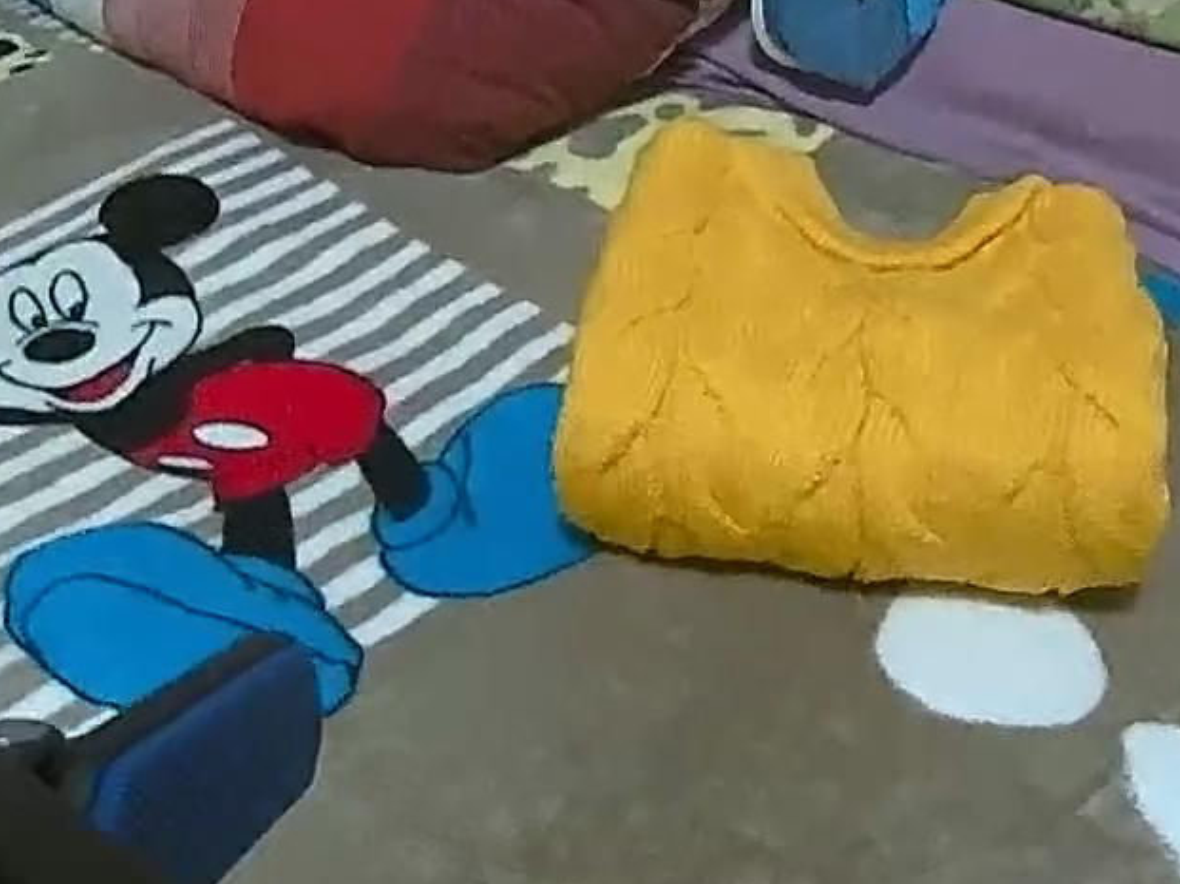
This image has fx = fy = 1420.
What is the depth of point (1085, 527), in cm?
40.5
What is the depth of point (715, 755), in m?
0.374
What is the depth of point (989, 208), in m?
0.521
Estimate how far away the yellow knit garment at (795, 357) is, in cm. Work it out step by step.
True size ≈ 18.0 cm
Edge pixels: (582, 323), (1166, 418)
Size in pixels = √((1166 − 582)² + (418 − 323)²) = 592 px
Depth = focal length × true size ÷ size in pixels = 1420 × 18.0 ÷ 592 = 43.2 cm
